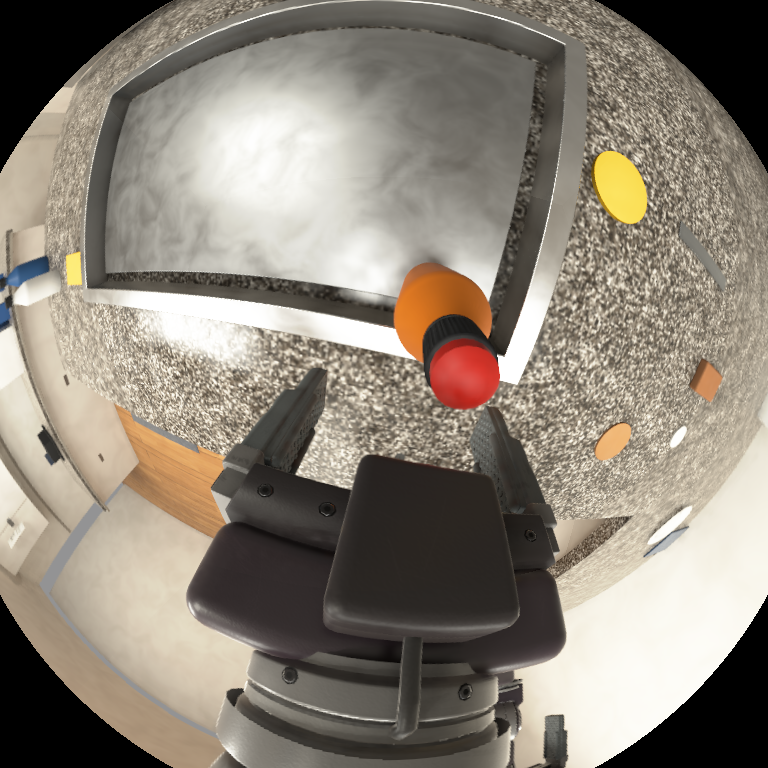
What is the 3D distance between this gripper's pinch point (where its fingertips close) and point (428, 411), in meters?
0.219

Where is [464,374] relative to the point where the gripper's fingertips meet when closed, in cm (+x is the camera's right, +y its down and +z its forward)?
(1.3, -1.7, -7.9)

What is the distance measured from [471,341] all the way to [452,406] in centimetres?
2.3

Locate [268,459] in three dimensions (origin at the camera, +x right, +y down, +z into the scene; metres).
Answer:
(-0.041, 0.027, 0.085)

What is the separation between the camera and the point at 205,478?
7.147 ft

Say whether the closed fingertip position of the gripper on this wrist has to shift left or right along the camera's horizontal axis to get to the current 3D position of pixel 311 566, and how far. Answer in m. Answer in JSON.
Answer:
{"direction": "left", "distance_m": 0.028}

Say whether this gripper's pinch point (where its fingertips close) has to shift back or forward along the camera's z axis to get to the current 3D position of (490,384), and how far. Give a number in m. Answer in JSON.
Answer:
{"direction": "back", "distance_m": 0.077}

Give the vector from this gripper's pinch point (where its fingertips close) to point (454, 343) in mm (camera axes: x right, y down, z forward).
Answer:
(11, -27, -74)

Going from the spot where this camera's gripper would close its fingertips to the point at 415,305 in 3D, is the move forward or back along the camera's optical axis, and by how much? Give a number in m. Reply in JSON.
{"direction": "back", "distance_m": 0.028}

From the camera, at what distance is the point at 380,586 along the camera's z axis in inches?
1.18

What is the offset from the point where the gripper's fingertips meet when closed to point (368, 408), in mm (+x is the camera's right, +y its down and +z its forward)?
(-34, 21, 220)

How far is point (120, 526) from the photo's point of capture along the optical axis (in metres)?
2.411

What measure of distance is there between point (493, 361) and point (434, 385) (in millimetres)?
21

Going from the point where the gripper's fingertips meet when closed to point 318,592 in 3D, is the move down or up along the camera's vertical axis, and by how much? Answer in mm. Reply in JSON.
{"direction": "down", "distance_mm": 30}

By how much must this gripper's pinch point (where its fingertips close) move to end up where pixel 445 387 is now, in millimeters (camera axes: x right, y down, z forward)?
(8, -13, -74)

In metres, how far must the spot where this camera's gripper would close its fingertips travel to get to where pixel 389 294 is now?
0.169

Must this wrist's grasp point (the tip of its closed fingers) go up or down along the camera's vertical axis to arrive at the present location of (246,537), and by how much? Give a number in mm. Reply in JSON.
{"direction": "down", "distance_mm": 22}

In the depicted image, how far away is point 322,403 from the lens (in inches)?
5.95

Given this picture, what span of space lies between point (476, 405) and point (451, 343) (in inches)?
0.90

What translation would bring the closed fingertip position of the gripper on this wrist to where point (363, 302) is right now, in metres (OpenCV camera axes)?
(-0.036, -0.111, 0.148)
